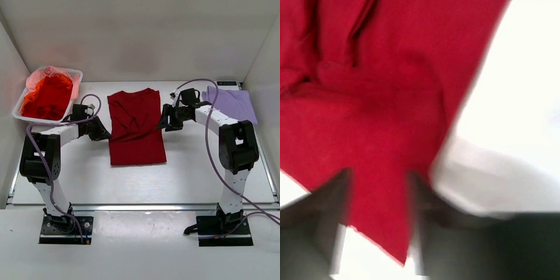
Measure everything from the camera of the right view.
You're trying to reach the red cloth at (x=365, y=109). Move left or right?
left
With 18 centimetres more along my pointing direction, would I still be short of the red cloth at (x=365, y=109)?
no
